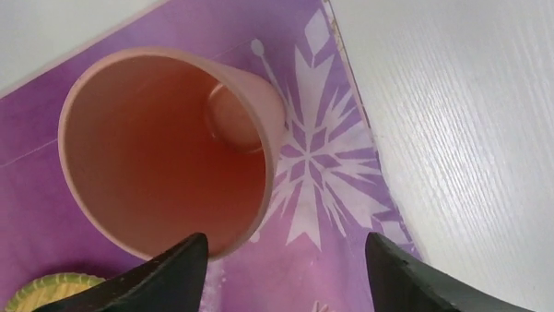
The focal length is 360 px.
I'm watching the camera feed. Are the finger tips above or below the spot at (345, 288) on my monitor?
above
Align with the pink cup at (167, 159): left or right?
left
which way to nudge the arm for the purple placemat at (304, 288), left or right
right
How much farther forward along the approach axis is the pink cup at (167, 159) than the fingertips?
0.061 metres
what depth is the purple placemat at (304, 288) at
0.283 metres
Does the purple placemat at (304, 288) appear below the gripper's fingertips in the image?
yes
